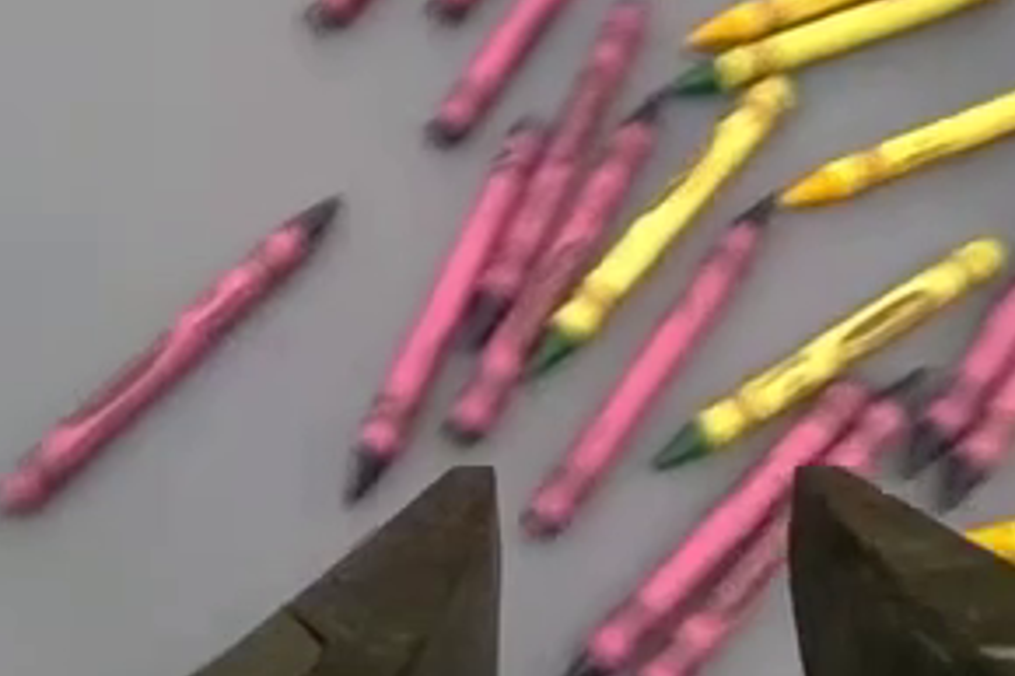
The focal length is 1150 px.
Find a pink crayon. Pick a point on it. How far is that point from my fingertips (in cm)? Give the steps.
Where the fingertips would meet: pixel (648, 529), depth ≈ 10.9 cm
Pink crayon: pixel (260, 271), depth ≈ 24.2 cm
Forward = object depth - fingertip depth = 24.2 - 10.9 = 13.3 cm
Right of the fingertips ≈ -6.9 cm
Down from the fingertips ≈ -3.2 cm
Total distance = √(forward² + right² + down²) = √(13.3² + (-6.9)² + (-3.2)²) = 15.3 cm
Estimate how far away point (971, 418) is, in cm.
24.3
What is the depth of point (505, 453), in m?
0.239
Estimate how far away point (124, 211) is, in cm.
25.0
